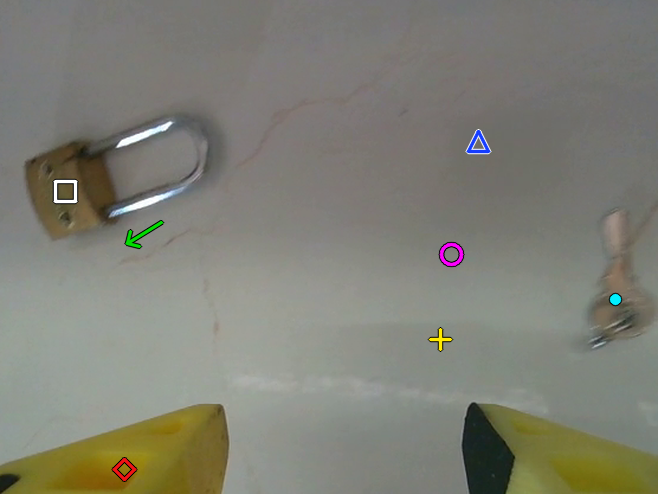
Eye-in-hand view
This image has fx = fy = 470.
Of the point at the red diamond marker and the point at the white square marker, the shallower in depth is the point at the red diamond marker.
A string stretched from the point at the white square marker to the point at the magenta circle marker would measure 13.0 cm.
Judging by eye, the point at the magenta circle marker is 13.4 cm from the camera.
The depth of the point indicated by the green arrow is 17.2 cm.
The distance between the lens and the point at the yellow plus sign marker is 14.0 cm.
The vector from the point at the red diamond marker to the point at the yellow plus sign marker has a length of 9.5 cm.
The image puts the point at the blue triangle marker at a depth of 12.6 cm.
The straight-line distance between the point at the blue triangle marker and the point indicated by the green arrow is 12.6 cm.
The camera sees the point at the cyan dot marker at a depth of 12.2 cm.
